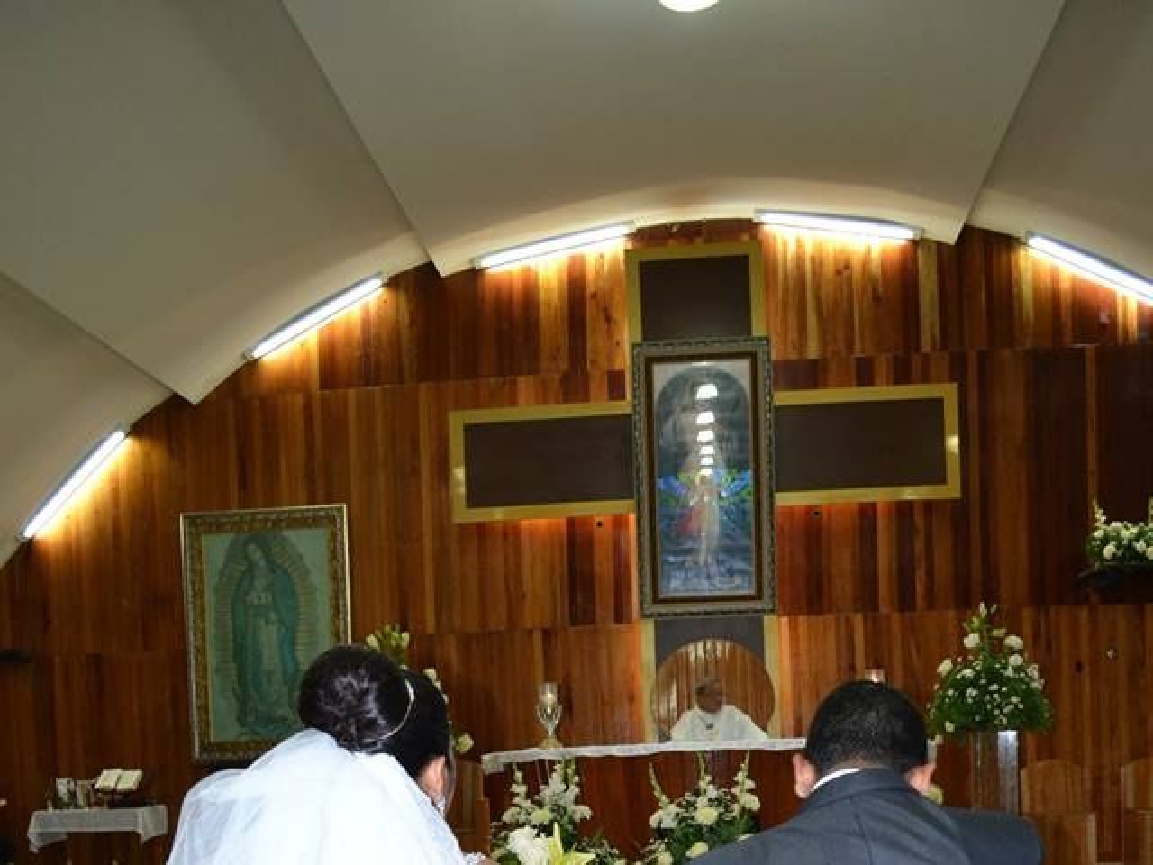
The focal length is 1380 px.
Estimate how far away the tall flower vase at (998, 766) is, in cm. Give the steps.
Edges: (995, 731), (995, 810)
True size ≈ 36.8 cm
Apparent size = 810 - 731 = 79 px
Distance = focal length * true size / apparent size = 1380 * 36.8 / 79 = 642.8 cm
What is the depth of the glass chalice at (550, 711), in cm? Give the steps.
Edges: (549, 681), (549, 748)
True size ≈ 39.6 cm
Apparent size = 748 - 681 = 67 px
Distance = focal length * true size / apparent size = 1380 * 39.6 / 67 = 815.6 cm
